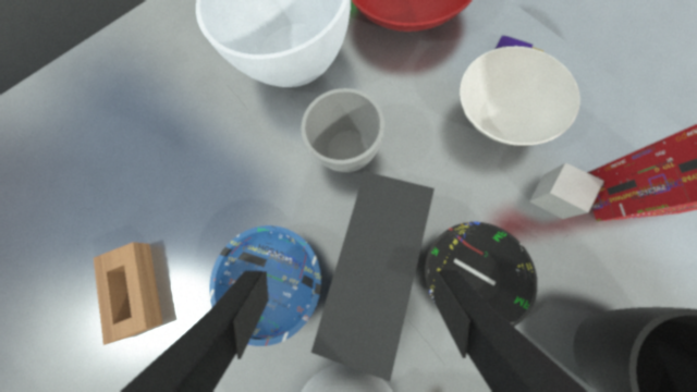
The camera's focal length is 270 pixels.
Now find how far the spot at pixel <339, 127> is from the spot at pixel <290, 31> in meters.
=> Approximately 0.140 m.
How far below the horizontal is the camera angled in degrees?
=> Approximately 74°.
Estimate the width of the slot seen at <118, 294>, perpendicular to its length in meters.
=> Approximately 0.017 m.
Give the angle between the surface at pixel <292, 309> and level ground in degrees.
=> Approximately 33°.
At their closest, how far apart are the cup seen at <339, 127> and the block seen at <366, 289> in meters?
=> Approximately 0.008 m.
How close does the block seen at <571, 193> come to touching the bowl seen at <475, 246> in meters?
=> Approximately 0.045 m.
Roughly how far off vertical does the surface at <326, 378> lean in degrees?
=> Approximately 0°.
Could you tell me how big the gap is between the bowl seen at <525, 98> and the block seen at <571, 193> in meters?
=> Approximately 0.022 m.
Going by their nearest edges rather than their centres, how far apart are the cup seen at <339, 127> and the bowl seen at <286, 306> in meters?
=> Approximately 0.062 m.
